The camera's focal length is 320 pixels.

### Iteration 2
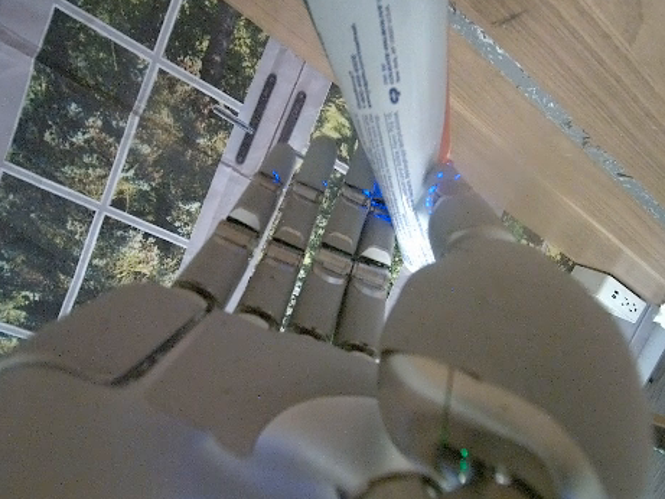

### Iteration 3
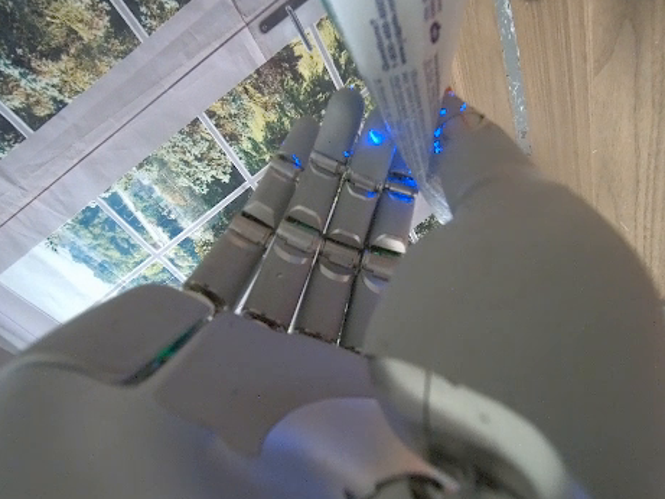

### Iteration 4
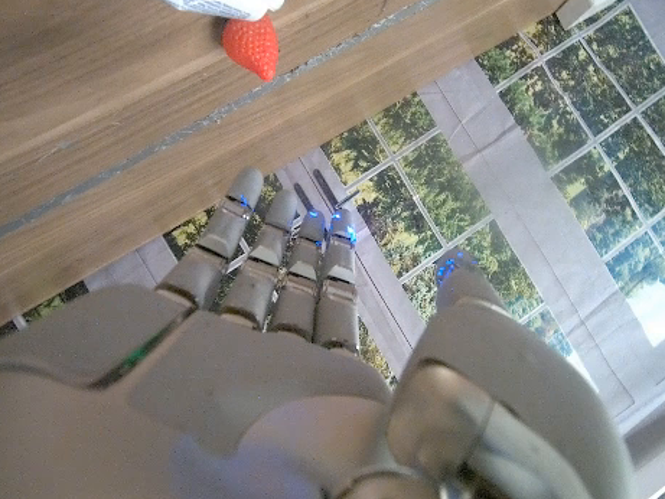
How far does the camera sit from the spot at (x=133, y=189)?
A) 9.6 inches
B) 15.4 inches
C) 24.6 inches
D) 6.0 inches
B)
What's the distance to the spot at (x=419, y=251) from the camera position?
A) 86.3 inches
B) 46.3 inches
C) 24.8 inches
C)
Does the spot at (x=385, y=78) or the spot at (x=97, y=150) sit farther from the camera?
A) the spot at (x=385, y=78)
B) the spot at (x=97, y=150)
A)
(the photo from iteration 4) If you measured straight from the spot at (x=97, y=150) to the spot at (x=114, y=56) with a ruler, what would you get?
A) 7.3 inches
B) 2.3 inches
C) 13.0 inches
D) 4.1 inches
D)
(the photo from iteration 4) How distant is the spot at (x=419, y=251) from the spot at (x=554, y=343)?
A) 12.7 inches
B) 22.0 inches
A)
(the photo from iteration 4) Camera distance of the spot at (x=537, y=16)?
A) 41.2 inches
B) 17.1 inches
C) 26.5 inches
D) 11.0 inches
C)
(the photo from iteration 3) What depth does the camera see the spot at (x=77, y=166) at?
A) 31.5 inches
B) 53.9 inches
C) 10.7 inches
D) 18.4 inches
D)
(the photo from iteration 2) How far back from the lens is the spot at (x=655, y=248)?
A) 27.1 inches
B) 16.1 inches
B)
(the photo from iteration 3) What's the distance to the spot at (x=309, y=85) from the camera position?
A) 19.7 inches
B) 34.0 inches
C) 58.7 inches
A)
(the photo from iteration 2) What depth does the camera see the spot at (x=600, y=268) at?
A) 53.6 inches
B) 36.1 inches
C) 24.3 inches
C)
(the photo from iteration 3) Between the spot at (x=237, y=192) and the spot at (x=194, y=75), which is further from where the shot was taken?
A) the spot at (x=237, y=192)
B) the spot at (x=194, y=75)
A)
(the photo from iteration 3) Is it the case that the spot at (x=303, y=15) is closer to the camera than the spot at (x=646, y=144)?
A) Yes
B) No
B)
